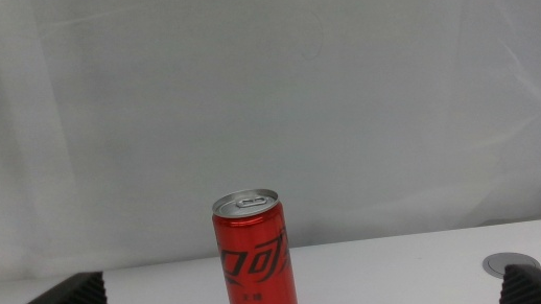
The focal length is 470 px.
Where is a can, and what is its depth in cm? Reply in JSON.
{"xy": [259, 276], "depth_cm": 35.9}
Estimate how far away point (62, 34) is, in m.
0.532
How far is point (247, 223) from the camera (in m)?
0.347
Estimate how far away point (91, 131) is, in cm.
56.9
